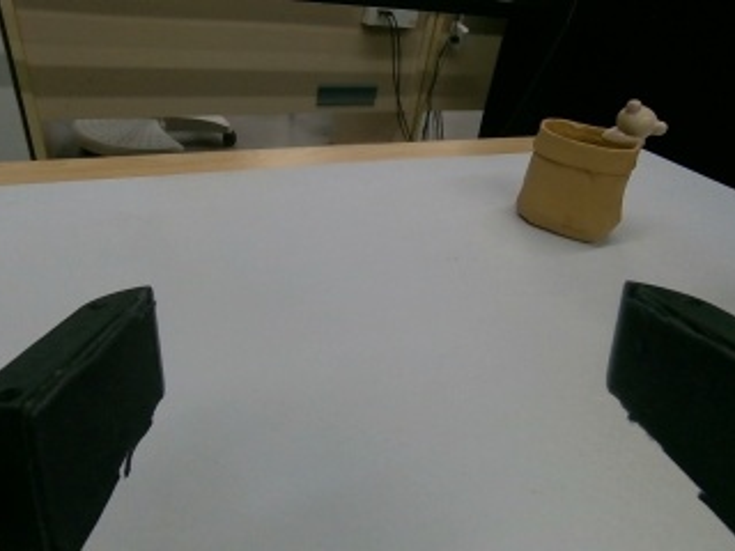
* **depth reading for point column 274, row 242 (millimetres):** 345
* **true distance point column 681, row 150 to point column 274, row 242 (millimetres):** 1356
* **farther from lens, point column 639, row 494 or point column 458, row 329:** point column 458, row 329
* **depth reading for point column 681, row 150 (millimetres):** 1340
